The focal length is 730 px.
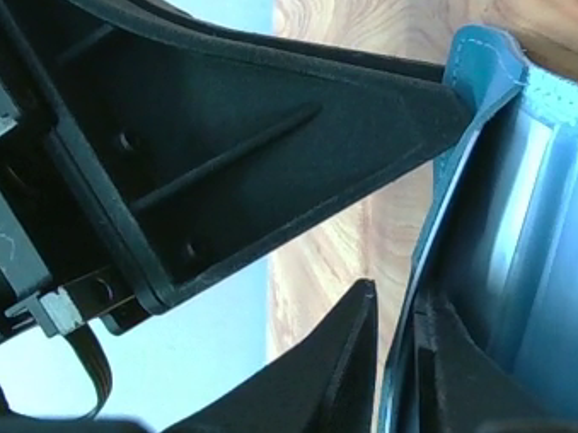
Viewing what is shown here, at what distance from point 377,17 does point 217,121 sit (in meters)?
0.12

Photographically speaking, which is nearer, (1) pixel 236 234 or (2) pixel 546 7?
(2) pixel 546 7

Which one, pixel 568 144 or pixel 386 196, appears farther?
pixel 386 196

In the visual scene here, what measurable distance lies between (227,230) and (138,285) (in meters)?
0.02

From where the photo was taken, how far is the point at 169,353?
67.1cm

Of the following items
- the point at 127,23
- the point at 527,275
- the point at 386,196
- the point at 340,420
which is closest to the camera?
the point at 340,420

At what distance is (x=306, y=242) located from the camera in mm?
435

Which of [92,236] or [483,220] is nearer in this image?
[483,220]

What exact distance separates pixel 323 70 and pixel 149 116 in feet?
0.14

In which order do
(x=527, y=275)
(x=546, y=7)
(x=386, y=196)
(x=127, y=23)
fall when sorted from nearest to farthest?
(x=527, y=275) < (x=546, y=7) < (x=127, y=23) < (x=386, y=196)

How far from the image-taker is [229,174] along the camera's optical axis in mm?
177

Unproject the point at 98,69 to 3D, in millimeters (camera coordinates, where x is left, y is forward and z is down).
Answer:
(43, 180, -34)

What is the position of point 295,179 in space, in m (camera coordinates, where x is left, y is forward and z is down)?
(-0.002, 0.174, -0.009)

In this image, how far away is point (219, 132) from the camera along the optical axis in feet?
0.58

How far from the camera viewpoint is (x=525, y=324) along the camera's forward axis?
12.1 centimetres

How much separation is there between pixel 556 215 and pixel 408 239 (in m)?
0.12

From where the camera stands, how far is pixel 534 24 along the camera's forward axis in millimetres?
145

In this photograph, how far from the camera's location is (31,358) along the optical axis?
0.66m

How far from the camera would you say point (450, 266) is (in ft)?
0.47

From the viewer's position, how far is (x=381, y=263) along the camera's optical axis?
10.67 inches

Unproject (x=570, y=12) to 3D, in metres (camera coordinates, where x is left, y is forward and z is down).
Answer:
(-0.053, 0.131, -0.039)

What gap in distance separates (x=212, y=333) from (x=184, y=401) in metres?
0.07

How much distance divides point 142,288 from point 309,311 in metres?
0.26
